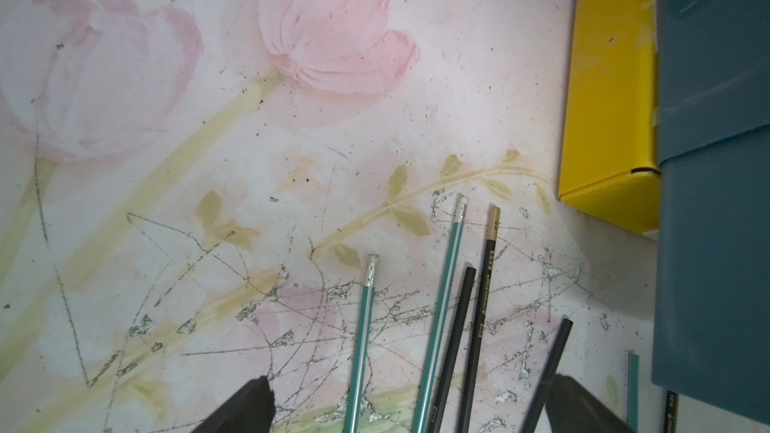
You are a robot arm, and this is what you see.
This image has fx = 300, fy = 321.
[request] Compared with the jaws, is the teal pencil seen at x=362, y=336 on the left or the right?
[reply] left
[request] Is my hand nearer to the yellow lowest drawer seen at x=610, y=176 or to the black pencil seen at x=528, y=427?
[reply] the black pencil
[request] How far ahead of the fingertips, along the approach axis, is the teal pencil seen at x=362, y=336?
[reply] about 7 centimetres
